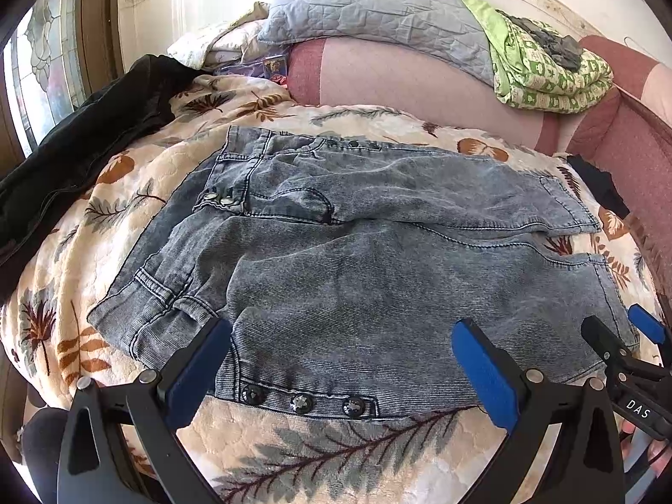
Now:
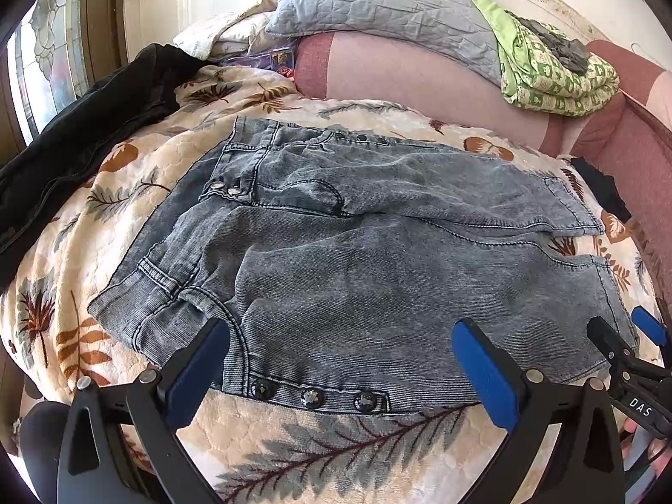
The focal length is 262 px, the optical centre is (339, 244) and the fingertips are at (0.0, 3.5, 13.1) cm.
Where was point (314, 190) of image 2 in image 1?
[304, 198]
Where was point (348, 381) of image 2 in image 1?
[337, 386]
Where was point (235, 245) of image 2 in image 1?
[228, 254]
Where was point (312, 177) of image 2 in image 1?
[302, 186]
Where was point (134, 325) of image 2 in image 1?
[131, 334]
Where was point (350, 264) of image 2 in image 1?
[339, 271]
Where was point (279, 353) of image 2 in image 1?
[269, 359]
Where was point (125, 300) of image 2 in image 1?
[122, 309]
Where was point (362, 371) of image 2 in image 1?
[351, 377]
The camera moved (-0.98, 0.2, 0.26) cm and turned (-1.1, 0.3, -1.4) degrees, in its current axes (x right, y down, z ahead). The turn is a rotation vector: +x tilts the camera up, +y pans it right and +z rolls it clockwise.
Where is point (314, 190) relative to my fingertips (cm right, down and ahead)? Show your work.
In image 1: (304, 198)
Lens distortion: small
Without the rotation = (304, 198) rotated by (1.1, -0.3, 1.4) degrees = (304, 192)
Shift in x = 304 - 314 = -10 px
Pixels from centre = 304 - 339 = -35 px
Depth = (focal length × move right - pixels from centre × move ahead) / shift = (262 × (-0.98) - (-35) × 0.26) / (-10) = (-256.76 - (-9.1)) / (-10) = -247.66 / (-10) = 24.8 cm
Right of the camera ≈ -2.4 cm
Down from the camera ≈ -5.3 cm
From the fingertips = (right, down, depth) - fingertips = (-2.4, -5.3, 24.8) - (0.0, 3.5, 13.1) = (-2.4, -8.8, 11.7) cm
Would the fingertips close on that exact spot? no
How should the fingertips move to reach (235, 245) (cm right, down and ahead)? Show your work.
In image 1: (228, 254)
Lens distortion: too large to triangulate
Depth by eye ≈ 20.5 cm
Right of the camera ≈ -8.6 cm
Down from the camera ≈ 0.0 cm
From the fingertips = (right, down, depth) - fingertips = (-8.6, 0.0, 20.5) - (0.0, 3.5, 13.1) = (-8.6, -3.5, 7.4) cm
Would the fingertips close on that exact spot? no
